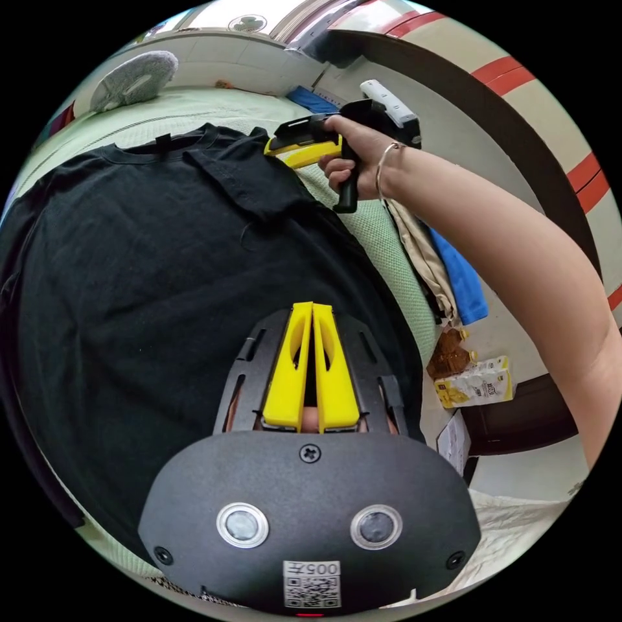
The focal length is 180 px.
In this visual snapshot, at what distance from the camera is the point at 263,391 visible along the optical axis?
7.1 cm

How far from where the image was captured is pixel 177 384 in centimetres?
11.2

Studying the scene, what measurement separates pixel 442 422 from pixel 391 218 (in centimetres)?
165.4

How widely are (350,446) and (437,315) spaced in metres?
0.405

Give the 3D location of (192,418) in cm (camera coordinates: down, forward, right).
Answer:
(7.9, 10.9, -9.5)

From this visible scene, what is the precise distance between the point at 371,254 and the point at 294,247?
0.470 ft

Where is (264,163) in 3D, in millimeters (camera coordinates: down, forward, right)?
(-254, 233, -82)

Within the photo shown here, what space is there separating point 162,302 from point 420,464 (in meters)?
0.196

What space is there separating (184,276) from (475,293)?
45.0cm

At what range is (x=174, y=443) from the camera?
93 millimetres

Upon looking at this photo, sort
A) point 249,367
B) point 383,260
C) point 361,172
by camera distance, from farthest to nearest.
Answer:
1. point 383,260
2. point 361,172
3. point 249,367

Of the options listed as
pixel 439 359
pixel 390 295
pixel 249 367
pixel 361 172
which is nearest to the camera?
pixel 249 367

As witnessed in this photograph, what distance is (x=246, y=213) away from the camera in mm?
194

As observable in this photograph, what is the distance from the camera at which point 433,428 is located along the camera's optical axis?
1085mm

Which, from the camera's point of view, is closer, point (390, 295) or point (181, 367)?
point (181, 367)

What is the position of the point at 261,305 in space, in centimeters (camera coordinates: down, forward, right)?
(-1.0, 17.0, -5.0)

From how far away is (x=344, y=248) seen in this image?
0.777 feet

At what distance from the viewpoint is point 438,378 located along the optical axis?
47.25 inches

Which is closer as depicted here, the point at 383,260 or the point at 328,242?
the point at 328,242

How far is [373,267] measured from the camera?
0.804 ft

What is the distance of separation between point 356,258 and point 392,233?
208 millimetres

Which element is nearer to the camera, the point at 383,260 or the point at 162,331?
the point at 162,331

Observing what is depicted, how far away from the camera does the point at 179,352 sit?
4.78 inches
